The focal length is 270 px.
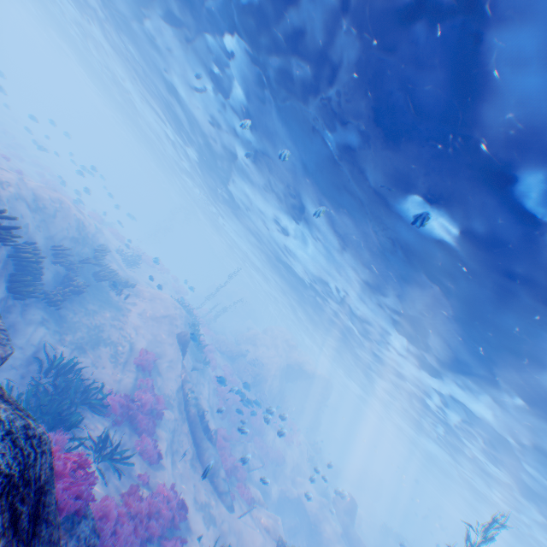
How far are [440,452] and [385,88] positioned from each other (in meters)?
37.1

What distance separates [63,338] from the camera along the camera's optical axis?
37.6 feet

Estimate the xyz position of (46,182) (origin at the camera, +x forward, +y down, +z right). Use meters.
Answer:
(26.14, -8.70, -21.69)

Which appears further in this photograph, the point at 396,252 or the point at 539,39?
the point at 396,252

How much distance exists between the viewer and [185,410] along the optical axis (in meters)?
15.6

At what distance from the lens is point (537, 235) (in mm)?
6438

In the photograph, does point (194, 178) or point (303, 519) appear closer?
point (303, 519)

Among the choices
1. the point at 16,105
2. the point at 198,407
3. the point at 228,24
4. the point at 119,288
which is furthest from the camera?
the point at 16,105

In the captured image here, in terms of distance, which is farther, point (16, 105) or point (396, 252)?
point (16, 105)

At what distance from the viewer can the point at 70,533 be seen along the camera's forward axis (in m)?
4.68

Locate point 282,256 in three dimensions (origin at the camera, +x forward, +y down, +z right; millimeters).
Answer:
(26016, -1585, 854)

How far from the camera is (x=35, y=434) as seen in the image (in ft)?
8.46

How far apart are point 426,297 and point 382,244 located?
300cm

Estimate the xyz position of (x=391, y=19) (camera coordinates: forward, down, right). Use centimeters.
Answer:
(577, -536, 248)

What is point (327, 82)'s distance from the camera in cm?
815

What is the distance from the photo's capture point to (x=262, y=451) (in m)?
23.2

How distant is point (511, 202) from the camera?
6.38 metres

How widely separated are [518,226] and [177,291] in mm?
33805

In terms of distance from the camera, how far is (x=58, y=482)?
15.6ft

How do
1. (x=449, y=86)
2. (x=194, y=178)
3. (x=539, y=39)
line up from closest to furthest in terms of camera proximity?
(x=539, y=39) → (x=449, y=86) → (x=194, y=178)

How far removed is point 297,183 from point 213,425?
51.9 ft

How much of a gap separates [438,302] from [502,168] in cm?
660

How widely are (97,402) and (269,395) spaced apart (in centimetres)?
2243
